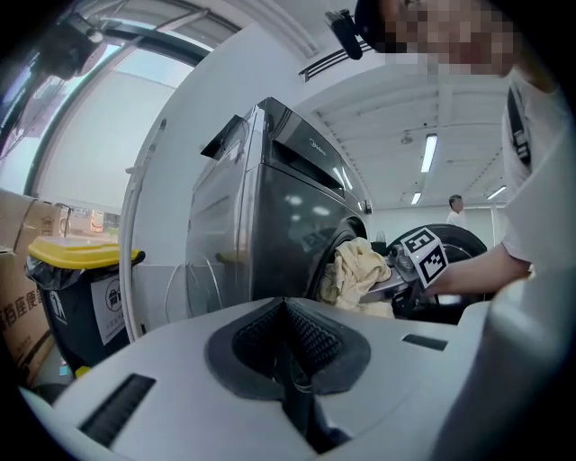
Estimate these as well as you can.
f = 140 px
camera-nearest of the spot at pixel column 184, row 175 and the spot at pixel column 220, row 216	The spot at pixel column 220, row 216.
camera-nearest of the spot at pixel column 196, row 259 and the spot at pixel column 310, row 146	The spot at pixel column 310, row 146.
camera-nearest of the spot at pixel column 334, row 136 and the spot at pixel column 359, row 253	The spot at pixel column 359, row 253.
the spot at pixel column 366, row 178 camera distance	332.7 cm.
